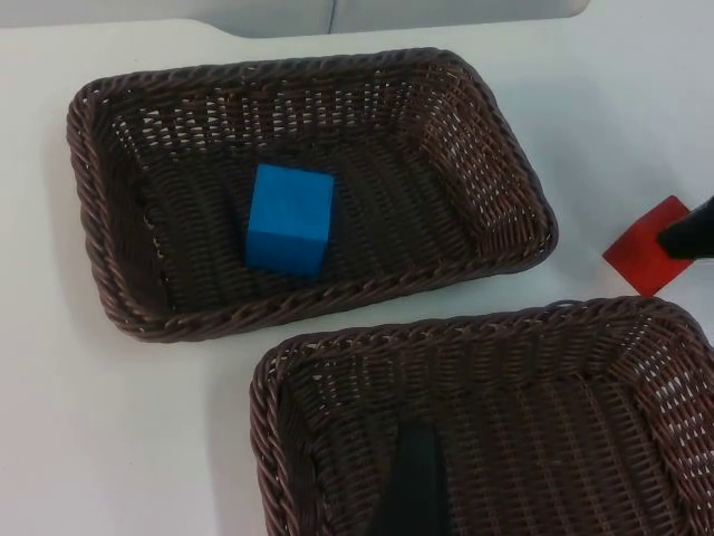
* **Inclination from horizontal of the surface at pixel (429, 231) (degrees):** 2°
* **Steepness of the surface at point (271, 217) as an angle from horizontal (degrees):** 5°
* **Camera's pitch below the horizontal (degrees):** 57°
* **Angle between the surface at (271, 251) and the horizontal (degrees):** 87°
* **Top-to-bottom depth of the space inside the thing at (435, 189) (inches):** 2 in
